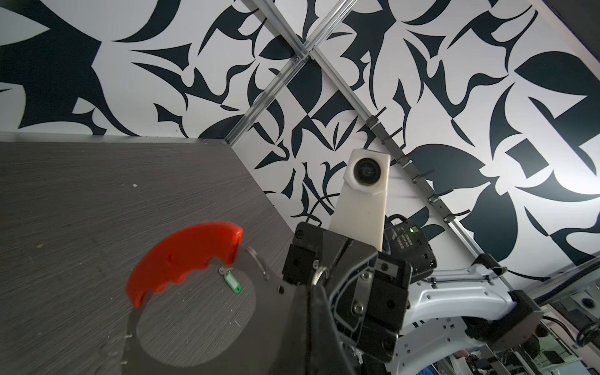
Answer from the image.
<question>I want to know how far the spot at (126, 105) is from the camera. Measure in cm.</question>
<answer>The estimated depth of the spot at (126, 105) from the camera is 45.0 cm.</answer>
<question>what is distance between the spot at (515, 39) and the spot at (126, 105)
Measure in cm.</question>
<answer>Going straight from the spot at (515, 39) to the spot at (126, 105) covers 97.3 cm.</answer>
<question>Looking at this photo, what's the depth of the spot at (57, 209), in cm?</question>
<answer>In camera coordinates, the spot at (57, 209) has a depth of 31.2 cm.</answer>
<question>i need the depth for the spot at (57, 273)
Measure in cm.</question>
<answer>In camera coordinates, the spot at (57, 273) has a depth of 27.4 cm.</answer>
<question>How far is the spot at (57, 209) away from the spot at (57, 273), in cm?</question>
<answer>Taking depth into account, the spot at (57, 209) and the spot at (57, 273) are 9.3 cm apart.</answer>
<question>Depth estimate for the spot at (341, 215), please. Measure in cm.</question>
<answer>Looking through the camera, the spot at (341, 215) is about 18.1 cm away.</answer>
